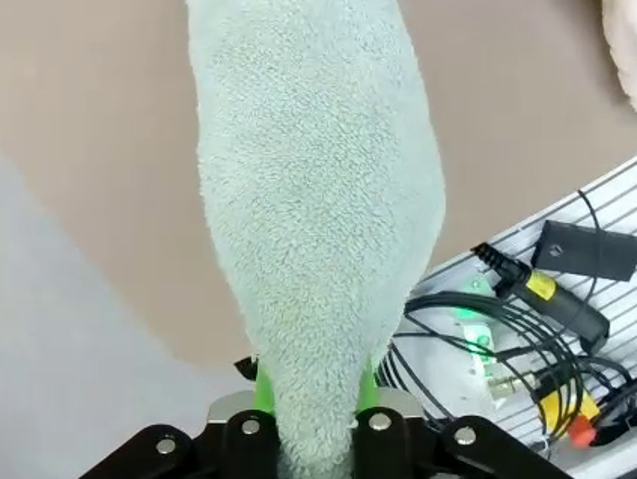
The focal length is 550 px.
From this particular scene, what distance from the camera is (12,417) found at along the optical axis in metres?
2.003

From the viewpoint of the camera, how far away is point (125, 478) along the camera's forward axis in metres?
0.095

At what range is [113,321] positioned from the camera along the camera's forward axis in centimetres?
169.8

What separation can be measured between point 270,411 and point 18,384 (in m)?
2.198

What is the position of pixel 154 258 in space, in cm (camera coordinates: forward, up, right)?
(48.5, -1.8, -15.0)

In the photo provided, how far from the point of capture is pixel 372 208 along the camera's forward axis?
0.134 m

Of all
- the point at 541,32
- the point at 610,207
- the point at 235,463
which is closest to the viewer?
the point at 235,463

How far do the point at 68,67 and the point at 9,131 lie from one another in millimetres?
88

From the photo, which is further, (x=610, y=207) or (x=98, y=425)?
(x=98, y=425)

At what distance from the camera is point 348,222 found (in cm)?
13.1

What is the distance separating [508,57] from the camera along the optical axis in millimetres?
388

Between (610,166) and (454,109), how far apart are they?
15.6cm

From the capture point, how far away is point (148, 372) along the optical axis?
1805 mm

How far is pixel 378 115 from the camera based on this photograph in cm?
14.4

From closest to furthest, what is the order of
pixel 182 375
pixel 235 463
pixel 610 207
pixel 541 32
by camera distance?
pixel 235 463 → pixel 541 32 → pixel 610 207 → pixel 182 375

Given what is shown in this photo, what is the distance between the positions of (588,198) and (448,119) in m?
0.293

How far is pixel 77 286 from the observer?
163.2 cm

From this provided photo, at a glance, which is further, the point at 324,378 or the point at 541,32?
the point at 541,32

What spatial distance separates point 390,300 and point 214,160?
60mm

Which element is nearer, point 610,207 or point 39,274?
point 610,207

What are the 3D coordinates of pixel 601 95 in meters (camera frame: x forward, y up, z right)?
(0.398, 0.116, 0.235)

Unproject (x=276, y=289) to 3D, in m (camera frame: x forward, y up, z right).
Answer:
(0.127, -0.012, -0.010)

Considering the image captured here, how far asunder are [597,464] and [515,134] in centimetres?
63.4
